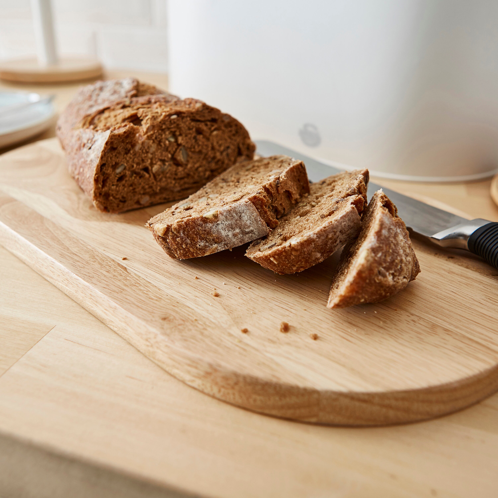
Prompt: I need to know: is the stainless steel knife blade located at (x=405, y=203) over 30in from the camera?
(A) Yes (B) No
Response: (B) No

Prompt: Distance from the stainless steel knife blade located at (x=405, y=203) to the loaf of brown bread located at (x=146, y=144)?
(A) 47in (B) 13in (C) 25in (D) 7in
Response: (D) 7in

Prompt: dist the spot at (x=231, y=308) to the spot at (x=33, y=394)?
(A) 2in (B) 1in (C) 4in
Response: (C) 4in

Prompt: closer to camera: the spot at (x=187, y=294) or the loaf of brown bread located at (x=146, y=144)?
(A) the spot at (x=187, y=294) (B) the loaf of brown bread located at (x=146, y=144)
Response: (A) the spot at (x=187, y=294)

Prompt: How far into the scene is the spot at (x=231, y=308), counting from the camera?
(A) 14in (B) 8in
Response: (A) 14in

